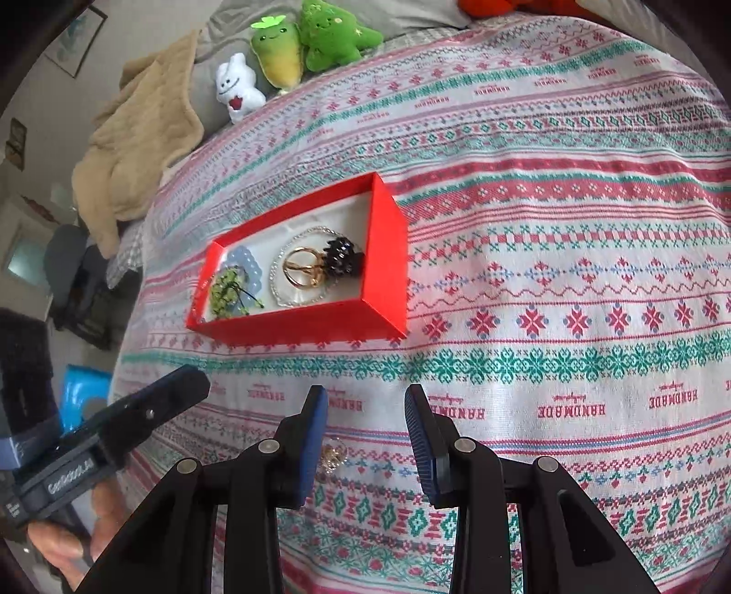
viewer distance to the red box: 161 mm.
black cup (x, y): No black cup in this image.
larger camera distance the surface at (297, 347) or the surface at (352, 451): The surface at (297, 347).
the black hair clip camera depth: 155 mm.
